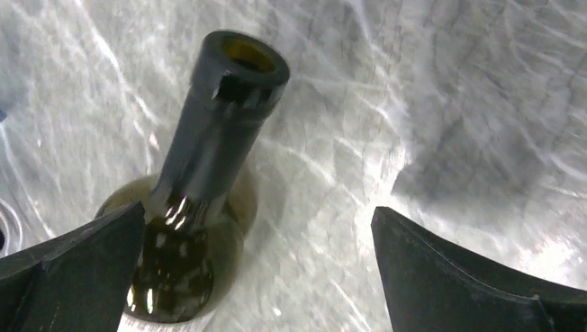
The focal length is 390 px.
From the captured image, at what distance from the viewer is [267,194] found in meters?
0.195

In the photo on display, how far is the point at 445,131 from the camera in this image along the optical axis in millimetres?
141

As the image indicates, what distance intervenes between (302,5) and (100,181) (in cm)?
19.6

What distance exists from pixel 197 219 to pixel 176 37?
0.089 meters

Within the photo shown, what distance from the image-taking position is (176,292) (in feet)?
0.528

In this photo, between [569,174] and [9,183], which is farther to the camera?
[9,183]

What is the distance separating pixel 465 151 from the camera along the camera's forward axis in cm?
14.1

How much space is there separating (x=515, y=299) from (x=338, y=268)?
13.1cm

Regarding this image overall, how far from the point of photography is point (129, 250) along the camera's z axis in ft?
0.429

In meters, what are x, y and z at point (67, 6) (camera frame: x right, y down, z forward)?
(-0.127, -0.090, 0.210)

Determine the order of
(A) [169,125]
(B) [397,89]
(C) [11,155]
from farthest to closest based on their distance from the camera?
(C) [11,155] > (A) [169,125] > (B) [397,89]

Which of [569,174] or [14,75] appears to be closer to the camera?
[569,174]

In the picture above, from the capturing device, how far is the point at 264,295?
229 mm

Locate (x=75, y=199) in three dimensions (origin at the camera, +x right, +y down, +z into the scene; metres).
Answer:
(-0.171, 0.026, 0.296)

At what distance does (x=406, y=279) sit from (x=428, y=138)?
0.055 meters

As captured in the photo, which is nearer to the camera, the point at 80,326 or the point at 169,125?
the point at 80,326

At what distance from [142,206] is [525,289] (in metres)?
0.124

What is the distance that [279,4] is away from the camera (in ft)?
0.496

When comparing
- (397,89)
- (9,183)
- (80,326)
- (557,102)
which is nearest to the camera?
(80,326)

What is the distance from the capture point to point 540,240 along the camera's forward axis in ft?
0.463

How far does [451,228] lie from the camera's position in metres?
0.156

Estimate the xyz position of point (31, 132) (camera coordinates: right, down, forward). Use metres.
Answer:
(-0.203, -0.026, 0.288)

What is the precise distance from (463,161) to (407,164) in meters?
0.020
